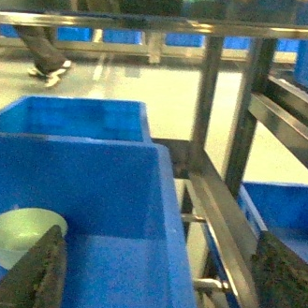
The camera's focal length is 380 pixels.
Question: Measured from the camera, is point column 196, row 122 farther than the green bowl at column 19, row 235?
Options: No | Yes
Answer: Yes

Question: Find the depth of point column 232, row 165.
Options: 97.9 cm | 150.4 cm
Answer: 97.9 cm

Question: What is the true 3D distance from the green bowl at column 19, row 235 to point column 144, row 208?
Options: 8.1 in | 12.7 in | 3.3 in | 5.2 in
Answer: 8.1 in

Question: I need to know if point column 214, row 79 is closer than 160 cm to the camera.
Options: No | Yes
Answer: Yes

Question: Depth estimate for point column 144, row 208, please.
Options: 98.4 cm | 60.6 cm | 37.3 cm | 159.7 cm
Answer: 60.6 cm

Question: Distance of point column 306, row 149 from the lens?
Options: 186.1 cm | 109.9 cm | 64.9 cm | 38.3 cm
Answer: 64.9 cm

